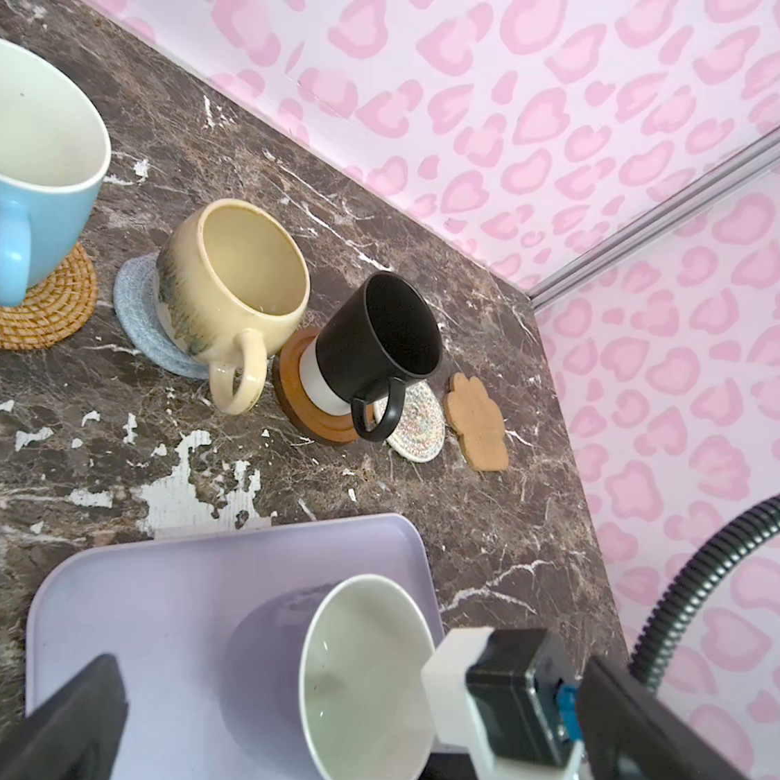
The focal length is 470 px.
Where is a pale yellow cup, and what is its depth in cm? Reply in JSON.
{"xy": [218, 296], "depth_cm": 28.7}
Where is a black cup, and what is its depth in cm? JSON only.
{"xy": [357, 336], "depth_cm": 34.9}
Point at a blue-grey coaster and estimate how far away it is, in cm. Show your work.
Pixel: (135, 281)
Edge pixels: (126, 263), (176, 374)
Size in the image = sqrt((176 - 126)^2 + (374 - 263)^2) = 122 px
True size ≈ 8.8 cm
Depth = focal length * true size / size in the image = 470 * 8.8 / 122 = 33.9 cm
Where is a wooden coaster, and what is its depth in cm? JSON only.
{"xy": [56, 307], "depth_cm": 30.6}
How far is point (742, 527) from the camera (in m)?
0.167
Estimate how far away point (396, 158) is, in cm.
63.8
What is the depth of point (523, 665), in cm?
15.6
